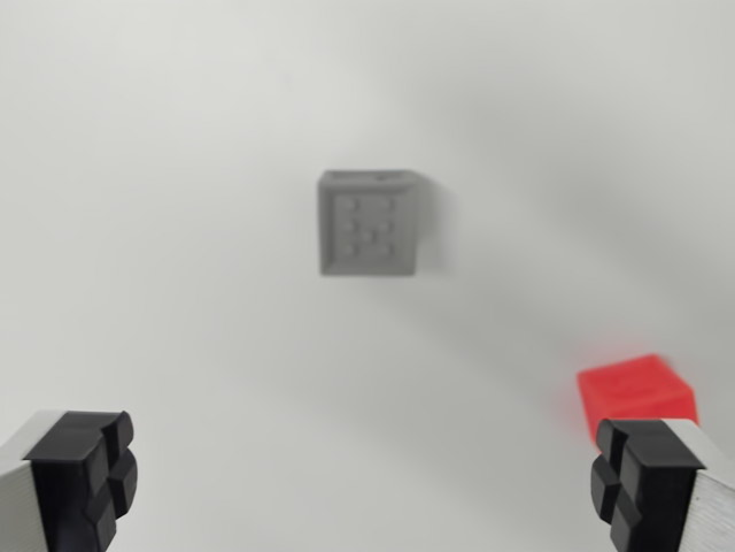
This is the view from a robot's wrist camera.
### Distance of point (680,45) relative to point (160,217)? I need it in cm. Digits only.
33.4

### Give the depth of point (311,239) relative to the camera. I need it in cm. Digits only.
37.9

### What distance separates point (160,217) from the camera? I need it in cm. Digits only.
37.5

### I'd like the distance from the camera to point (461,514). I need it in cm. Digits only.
43.8

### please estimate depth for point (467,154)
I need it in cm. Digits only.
36.3

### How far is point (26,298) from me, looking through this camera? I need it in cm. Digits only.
39.1

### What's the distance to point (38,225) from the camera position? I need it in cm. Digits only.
37.7

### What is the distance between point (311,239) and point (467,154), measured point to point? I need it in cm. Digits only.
11.3

